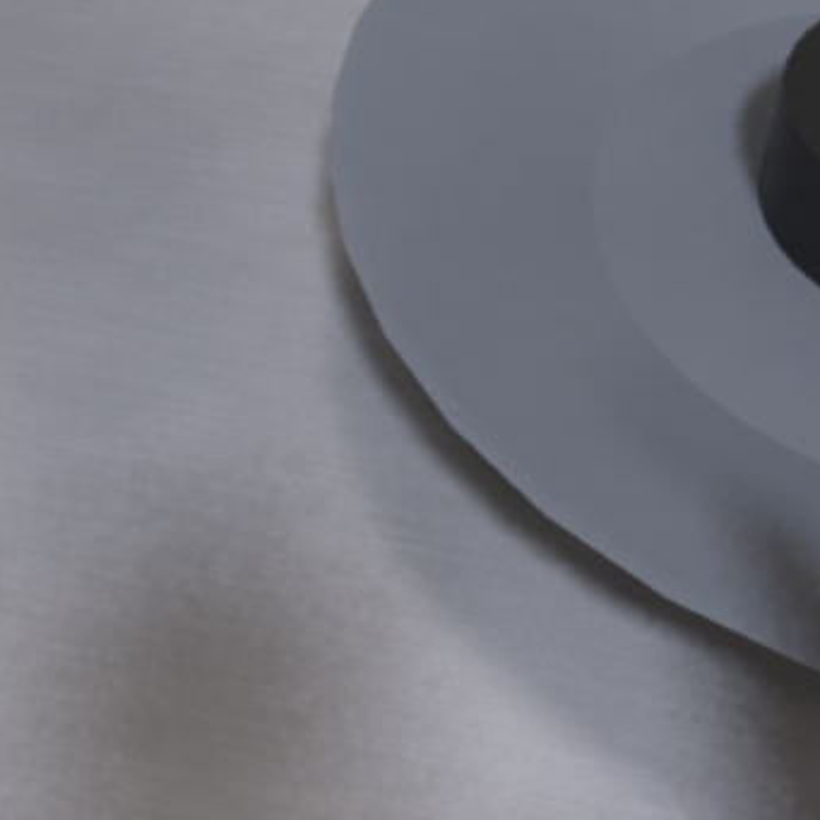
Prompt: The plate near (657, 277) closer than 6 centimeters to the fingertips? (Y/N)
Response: N

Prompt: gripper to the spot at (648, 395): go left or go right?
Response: right

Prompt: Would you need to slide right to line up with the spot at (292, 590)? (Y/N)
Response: N

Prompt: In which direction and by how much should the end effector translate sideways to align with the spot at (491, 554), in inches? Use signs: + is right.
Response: 0.4

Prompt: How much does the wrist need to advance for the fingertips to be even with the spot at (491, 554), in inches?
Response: 3.1

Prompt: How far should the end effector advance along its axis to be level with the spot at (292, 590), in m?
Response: 0.073

